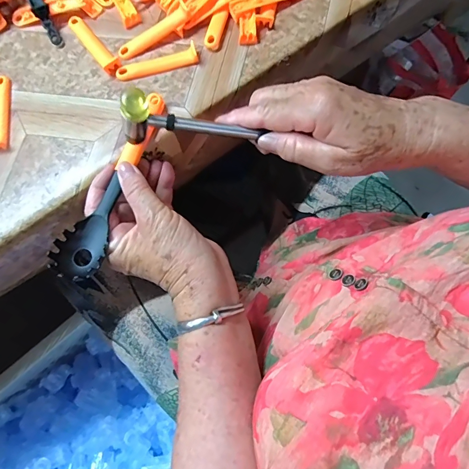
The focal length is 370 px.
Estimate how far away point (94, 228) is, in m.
0.287
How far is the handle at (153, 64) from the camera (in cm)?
33.6
